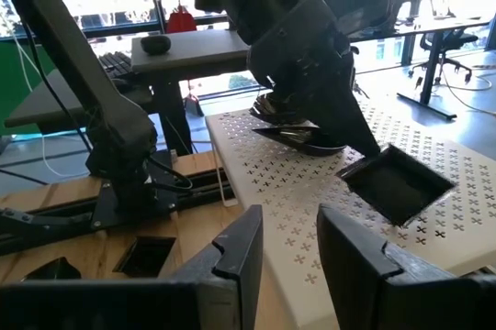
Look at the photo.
Identify whether the small black square plate at 388,178 is left or right of the gripper in the image.
right
How far should the end effector advance along its axis to be level with the white perforated stand at 489,223? Give it in millimeters. No need to be exact.
about 80 mm
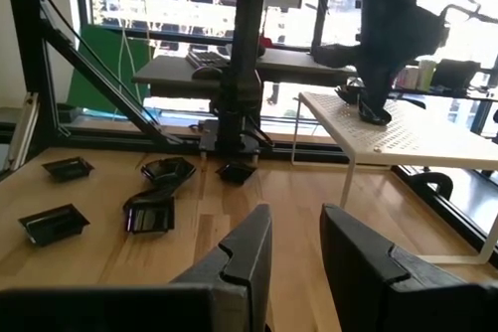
Identify whether the white perforated stand at 419,140 is left or right of the gripper in the image.
right
How far should the end effector advance along its axis to be level with the white perforated stand at 419,140? Give it in millimeters. No need to be exact.
about 305 mm
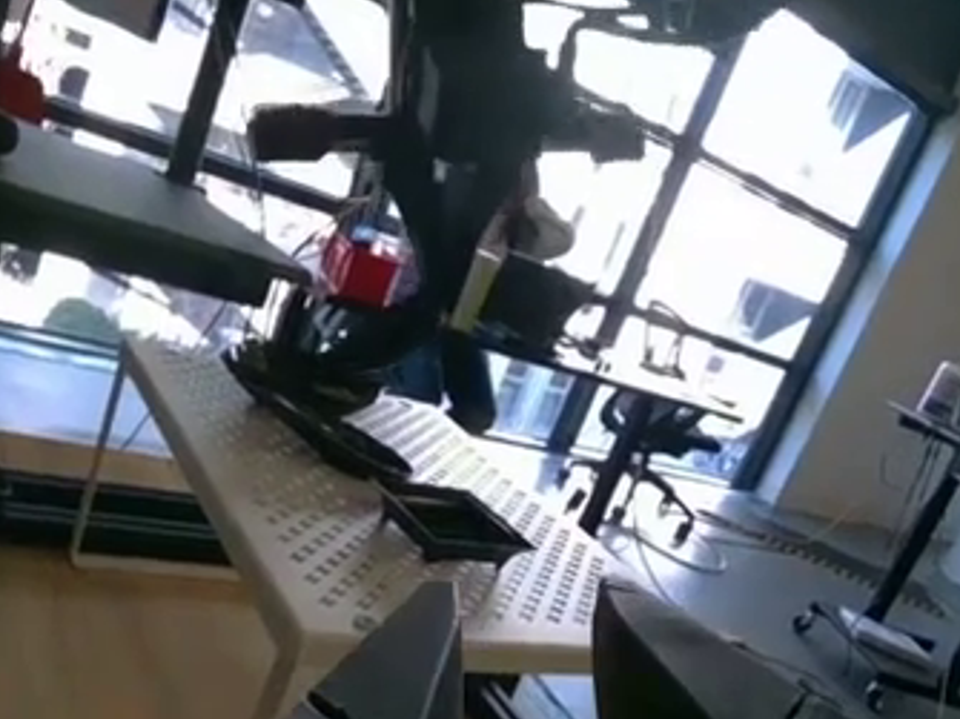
How far should the end effector advance along its axis to be level with the small square black plate at 459,531? Give it in millimeters. No need to be exact.
about 301 mm
